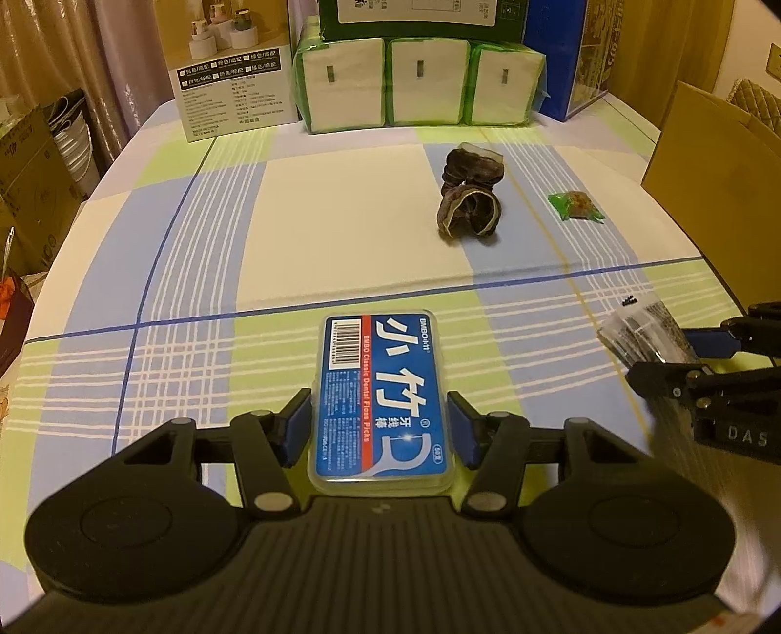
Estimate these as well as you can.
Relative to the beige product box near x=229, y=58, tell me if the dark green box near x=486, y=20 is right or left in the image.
right
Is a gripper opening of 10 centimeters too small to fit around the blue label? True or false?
false
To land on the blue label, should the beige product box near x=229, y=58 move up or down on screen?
down
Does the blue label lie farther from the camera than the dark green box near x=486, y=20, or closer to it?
closer
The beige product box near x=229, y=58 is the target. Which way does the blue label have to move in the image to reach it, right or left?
left
